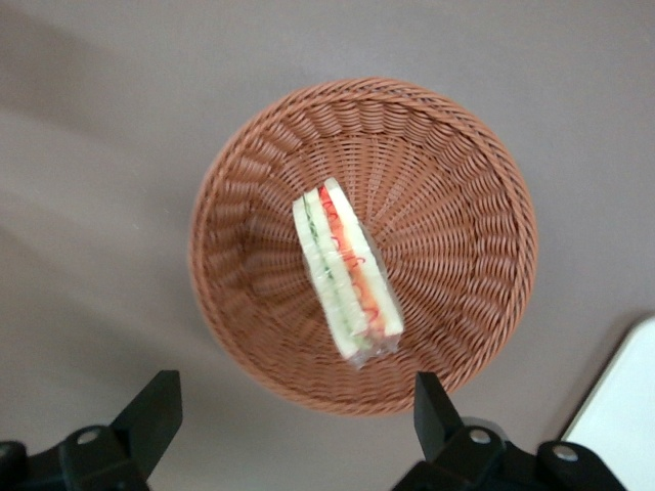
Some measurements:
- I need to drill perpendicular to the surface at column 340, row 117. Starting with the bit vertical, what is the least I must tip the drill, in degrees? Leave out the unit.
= 62
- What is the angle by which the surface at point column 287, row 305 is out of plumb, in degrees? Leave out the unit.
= 86
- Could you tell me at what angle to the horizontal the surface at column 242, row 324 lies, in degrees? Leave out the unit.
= 59
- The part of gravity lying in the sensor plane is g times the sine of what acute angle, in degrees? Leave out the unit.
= 11
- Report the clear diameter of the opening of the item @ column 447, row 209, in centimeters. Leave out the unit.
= 27.3
